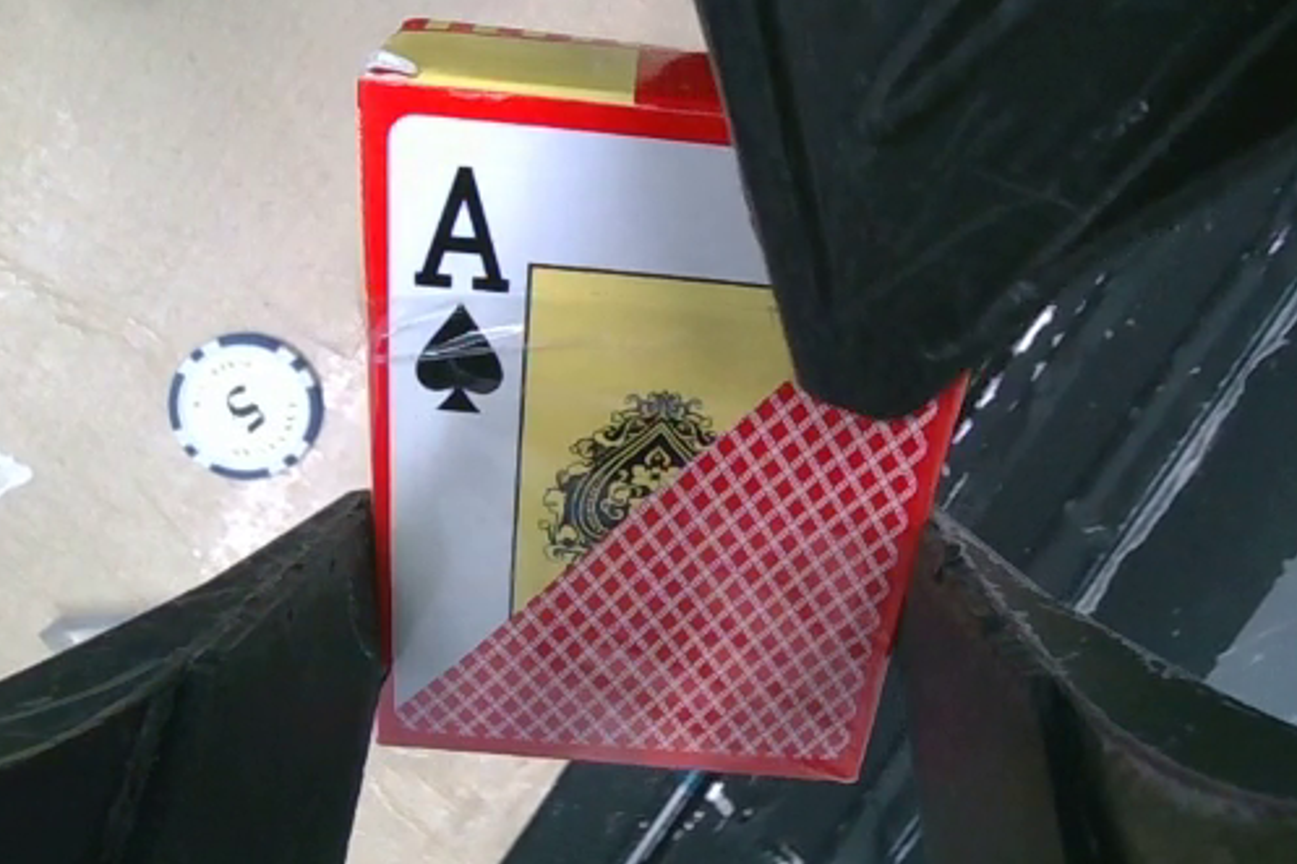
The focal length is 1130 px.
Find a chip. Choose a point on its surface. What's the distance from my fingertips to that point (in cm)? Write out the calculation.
Where the fingertips would meet: pixel (645, 520), depth ≈ 14.8 cm
Chip: pixel (246, 411), depth ≈ 30.4 cm
Forward = object depth - fingertip depth = 30.4 - 14.8 = 15.6 cm
Right of the fingertips ≈ -11.7 cm
Down from the fingertips ≈ -0.4 cm
Total distance = sqrt(forward^2 + right^2 + down^2) = sqrt(15.6^2 + (-11.7)^2 + (-0.4)^2) = 19.5 cm
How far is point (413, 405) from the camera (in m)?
0.118
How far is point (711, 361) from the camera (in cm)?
11.7
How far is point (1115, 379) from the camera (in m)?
0.328
